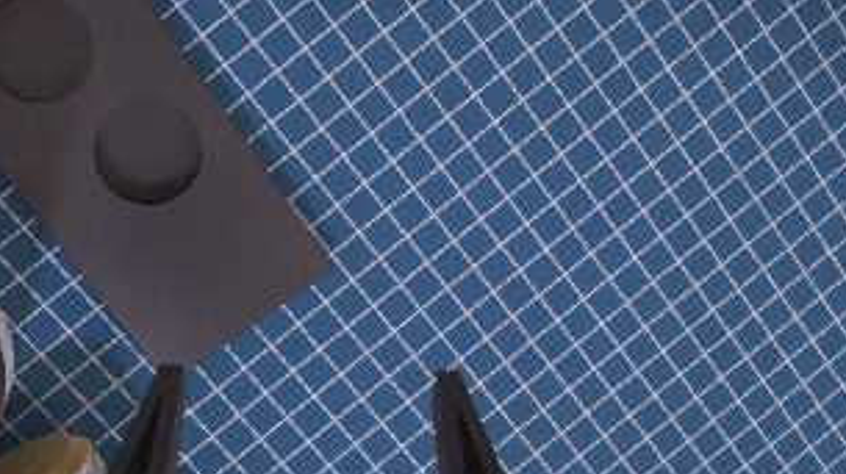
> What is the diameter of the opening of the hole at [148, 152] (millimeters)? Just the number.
29
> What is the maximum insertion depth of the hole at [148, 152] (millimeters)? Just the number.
9
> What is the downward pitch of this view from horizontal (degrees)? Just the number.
72
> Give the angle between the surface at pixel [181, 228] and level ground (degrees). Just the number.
0
